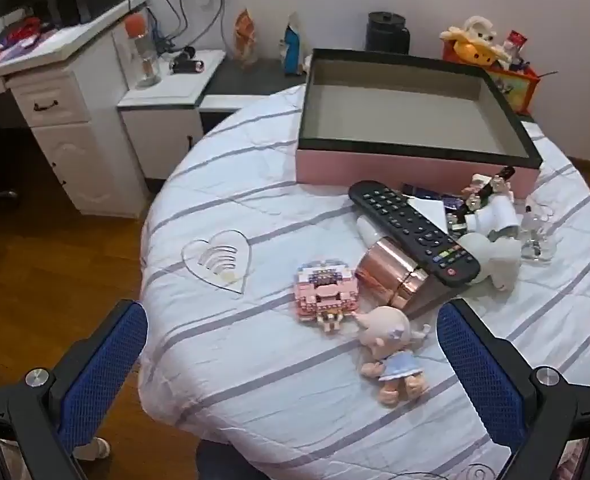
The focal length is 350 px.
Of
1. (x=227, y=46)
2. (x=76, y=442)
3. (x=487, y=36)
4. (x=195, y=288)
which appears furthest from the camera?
(x=227, y=46)

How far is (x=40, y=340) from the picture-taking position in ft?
3.150

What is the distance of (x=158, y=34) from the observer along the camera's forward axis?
1.131 m

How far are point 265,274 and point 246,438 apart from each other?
142 mm

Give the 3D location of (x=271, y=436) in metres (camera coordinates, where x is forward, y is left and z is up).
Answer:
(0.228, 0.016, -0.145)

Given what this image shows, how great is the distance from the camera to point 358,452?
217mm

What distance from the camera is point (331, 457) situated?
217mm

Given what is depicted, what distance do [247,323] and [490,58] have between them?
107.7 centimetres

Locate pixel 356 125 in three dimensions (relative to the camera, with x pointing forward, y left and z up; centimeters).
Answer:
(43.4, -8.1, 14.8)

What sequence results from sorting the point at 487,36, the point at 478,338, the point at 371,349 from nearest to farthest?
the point at 478,338 → the point at 371,349 → the point at 487,36

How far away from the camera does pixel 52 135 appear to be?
0.919 m

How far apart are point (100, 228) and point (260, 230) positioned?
1182mm

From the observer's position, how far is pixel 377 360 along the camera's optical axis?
0.256 metres

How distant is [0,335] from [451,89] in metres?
1.566

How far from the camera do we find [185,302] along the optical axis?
0.956ft

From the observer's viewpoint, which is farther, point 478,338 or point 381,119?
point 381,119

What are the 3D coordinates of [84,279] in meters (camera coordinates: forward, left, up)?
(1.116, 0.764, -0.163)

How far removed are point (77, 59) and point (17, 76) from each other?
23.2 cm

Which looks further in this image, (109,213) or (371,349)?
(109,213)

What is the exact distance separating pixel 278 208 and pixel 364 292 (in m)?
0.123

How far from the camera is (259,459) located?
230mm

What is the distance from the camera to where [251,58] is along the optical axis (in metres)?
1.133

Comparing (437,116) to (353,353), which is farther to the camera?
(437,116)
